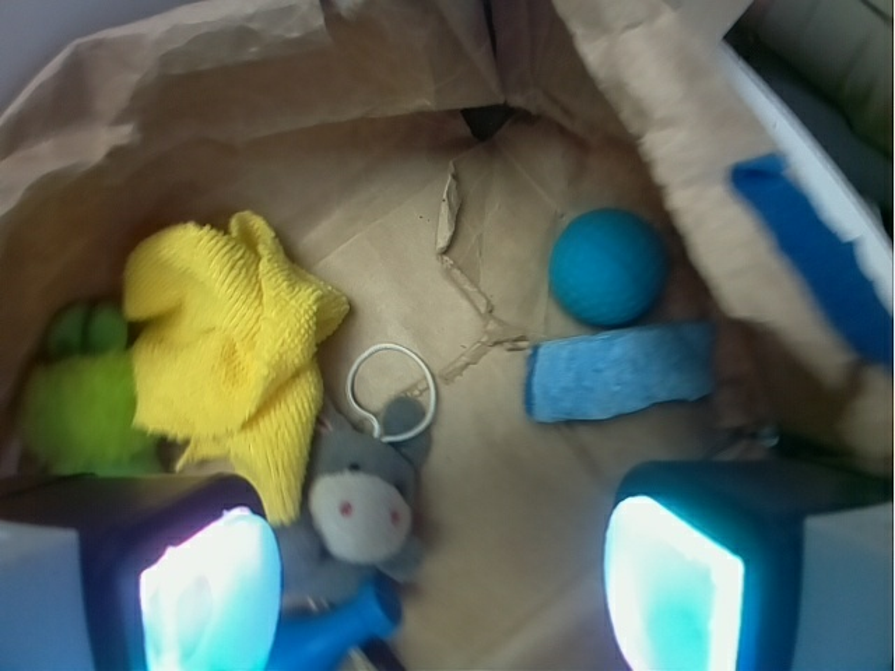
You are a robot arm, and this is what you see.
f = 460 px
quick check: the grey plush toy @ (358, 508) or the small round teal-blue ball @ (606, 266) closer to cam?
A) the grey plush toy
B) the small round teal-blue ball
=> A
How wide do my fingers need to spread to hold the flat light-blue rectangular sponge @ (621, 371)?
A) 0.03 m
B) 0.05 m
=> A
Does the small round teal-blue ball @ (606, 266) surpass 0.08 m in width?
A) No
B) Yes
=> A
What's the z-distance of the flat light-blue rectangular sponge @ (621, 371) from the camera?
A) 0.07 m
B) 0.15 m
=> B
